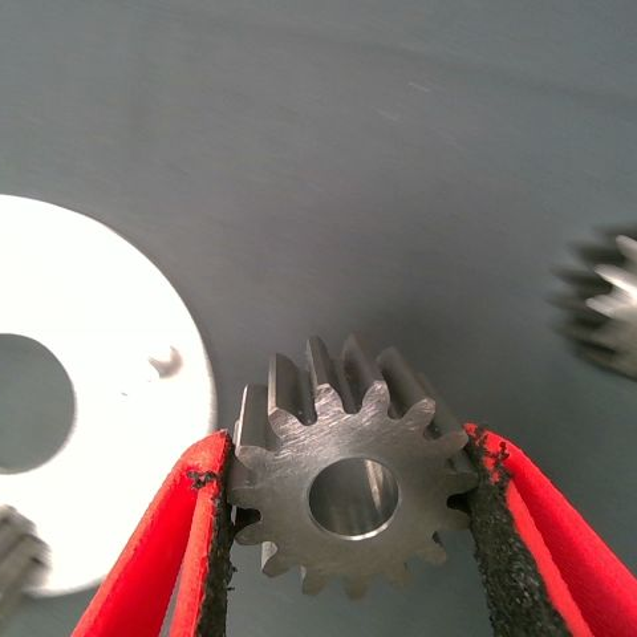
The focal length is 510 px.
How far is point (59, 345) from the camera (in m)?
0.167
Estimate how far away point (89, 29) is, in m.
0.165
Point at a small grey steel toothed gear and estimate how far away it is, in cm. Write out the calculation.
Pixel: (331, 507)
Edge pixels: (236, 454), (475, 483)
Span in pixels = sqrt((475 - 236)^2 + (483 - 454)^2) = 241 px
Physical span: about 3.9 cm
Depth = focal length * physical span / span in pixels = 510 * 3.9 / 241 = 8.3 cm
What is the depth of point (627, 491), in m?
0.190
